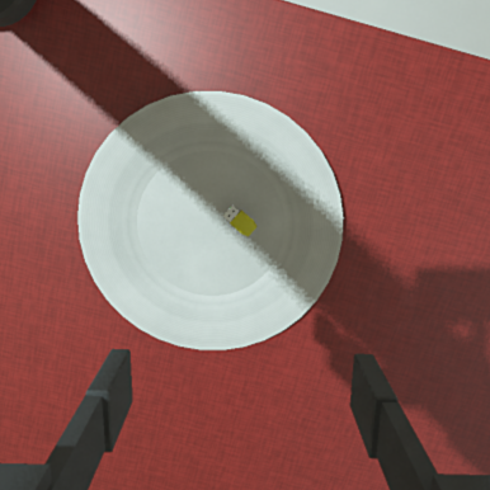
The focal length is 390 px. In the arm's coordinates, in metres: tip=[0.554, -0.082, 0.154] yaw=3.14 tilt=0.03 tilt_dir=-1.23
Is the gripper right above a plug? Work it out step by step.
Plug: pixel (240, 221)
Spot straight below the gripper: (246, 228)
Error right in the picture ≈ -0.006 m
Error up in the picture ≈ 0.007 m
Picture right, in the arm's axes = (cos(yaw), sin(yaw)) = (cos(3.14), sin(3.14)) = (-1.000, 0.002)
Picture up, in the arm's axes = (-sin(yaw), cos(yaw)) = (-0.002, -1.000)
Move = error right × picture right + error up × picture up = -0.006 × (-1.000, 0.002) + 0.007 × (-0.002, -1.000) = (0.006, -0.007) m
Goal = tip + move = (0.554, -0.082) + (0.006, -0.007) = (0.560, -0.089) m
Distance to move = √(0.006² + (-0.007)²) = 0.009 m
Lined up (within 0.02 m)? 0.009 < 0.02, so yes
